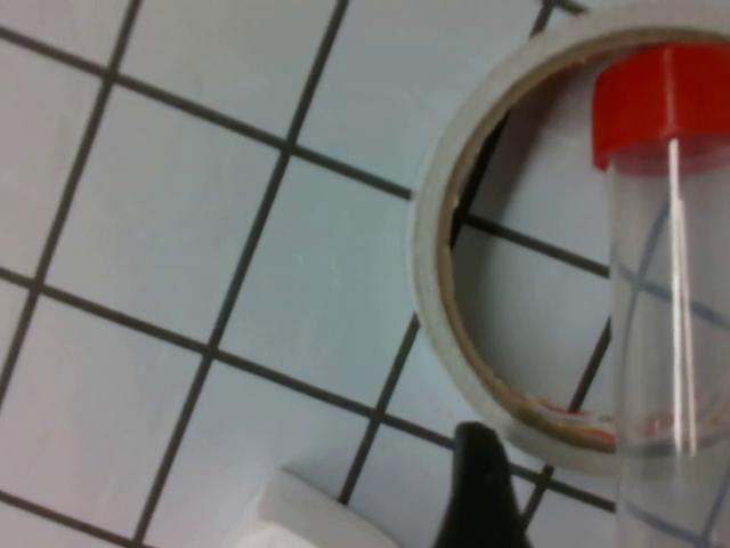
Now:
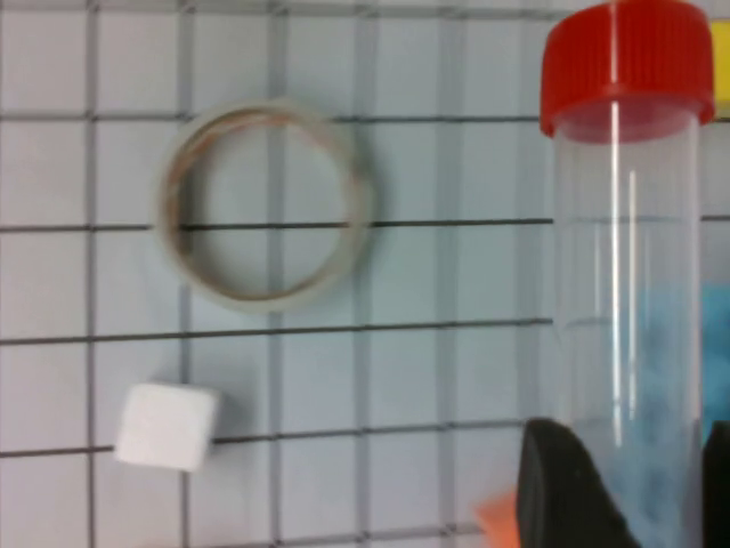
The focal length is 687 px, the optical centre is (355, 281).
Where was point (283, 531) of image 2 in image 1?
out of view
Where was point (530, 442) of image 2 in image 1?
on the gripper
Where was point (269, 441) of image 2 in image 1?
out of view
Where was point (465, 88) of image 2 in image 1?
out of view
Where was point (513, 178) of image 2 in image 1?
out of view
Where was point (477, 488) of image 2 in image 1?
out of view
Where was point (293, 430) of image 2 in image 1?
out of view
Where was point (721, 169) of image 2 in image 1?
out of view
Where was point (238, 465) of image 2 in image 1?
out of view
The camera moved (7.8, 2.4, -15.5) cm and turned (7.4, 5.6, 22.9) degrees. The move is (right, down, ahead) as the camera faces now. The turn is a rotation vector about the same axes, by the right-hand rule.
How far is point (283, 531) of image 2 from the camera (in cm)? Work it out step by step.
In image 1: out of view, so can't triangulate
Estimated depth ~ 34.9 cm
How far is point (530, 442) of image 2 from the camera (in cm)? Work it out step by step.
In image 1: it moves with the camera, so can't triangulate
Estimated depth ~ 10.7 cm
